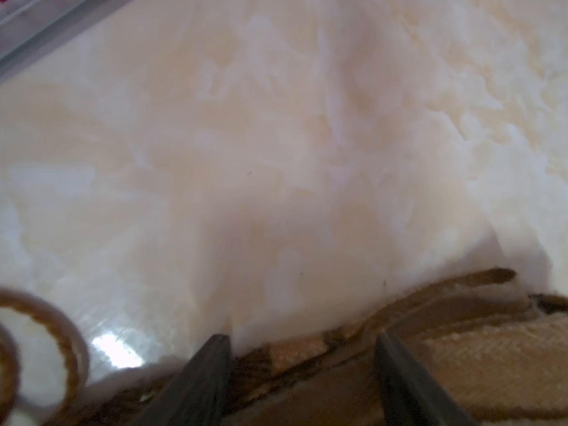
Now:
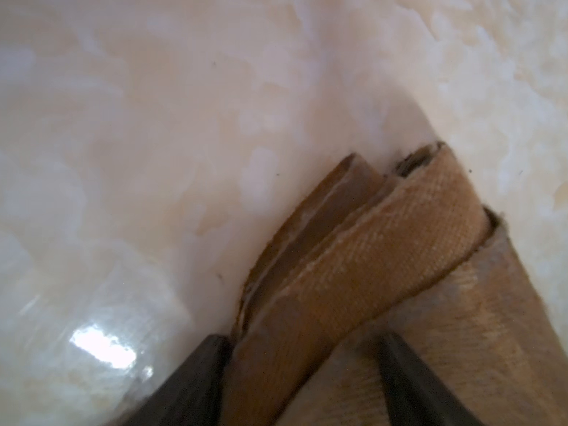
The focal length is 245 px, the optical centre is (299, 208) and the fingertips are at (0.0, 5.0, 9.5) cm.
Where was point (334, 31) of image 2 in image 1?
[364, 137]
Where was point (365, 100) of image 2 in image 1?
[391, 200]
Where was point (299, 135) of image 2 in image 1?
[326, 237]
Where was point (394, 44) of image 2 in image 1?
[423, 146]
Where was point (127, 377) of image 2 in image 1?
out of view
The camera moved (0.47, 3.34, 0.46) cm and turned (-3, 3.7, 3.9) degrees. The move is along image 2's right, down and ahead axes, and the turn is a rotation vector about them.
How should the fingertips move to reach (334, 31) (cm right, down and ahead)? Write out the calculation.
Match in image 1: (364, 137)
Lens distortion: small
Without the rotation = (364, 137) rotated by (3, -3.7, -3.9) degrees = (343, 120)
Disparity in y = 120 - 31 = 89 px
Pixels from centre = 120 - 208 = -88 px
Depth = (focal length × move down - pixels from centre × move ahead) / disparity = (245 × 3.34 - (-88) × 0.46) / 89 = (818.3 - (-40.48)) / 89 = 858.78 / 89 = 9.6 cm
Right of the camera ≈ 1.4 cm
Down from the camera ≈ -6.6 cm
Offset = (right, down, depth) - fingertips = (1.4, -6.6, 9.6) - (0.0, 5.0, 9.5) = (1.4, -11.6, 0.1) cm
Between the fingers? no
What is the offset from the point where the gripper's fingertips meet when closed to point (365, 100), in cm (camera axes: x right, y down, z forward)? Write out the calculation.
Match in image 1: (391, 200)
Lens distortion: small
Without the rotation = (391, 200) rotated by (3, -3.7, -3.9) degrees = (372, 182)
Disparity in y = 182 - 100 = 82 px
Pixels from centre = 182 - 208 = -26 px
Depth = (focal length × move down - pixels from centre × move ahead) / disparity = (245 × 3.34 - (-26) × 0.46) / 82 = (818.3 - (-11.96)) / 82 = 830.26 / 82 = 10.1 cm
Right of the camera ≈ 2.7 cm
Down from the camera ≈ -4.2 cm
Offset = (right, down, depth) - fingertips = (2.7, -4.2, 10.1) - (0.0, 5.0, 9.5) = (2.7, -9.2, 0.6) cm
Between the fingers? no
